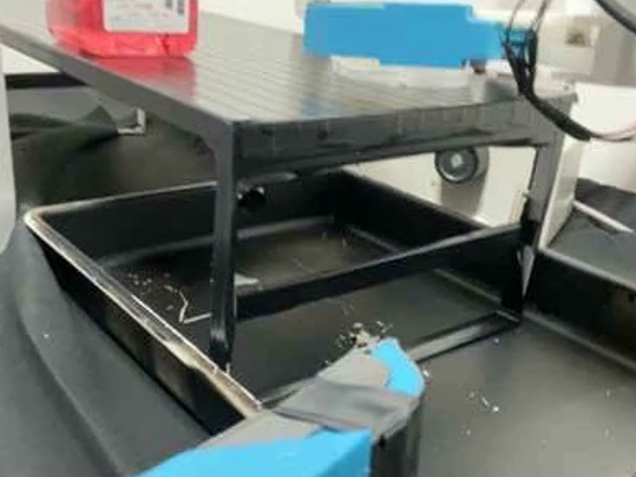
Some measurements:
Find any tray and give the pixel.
(564,448)

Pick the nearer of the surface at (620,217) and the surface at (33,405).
surface at (33,405)

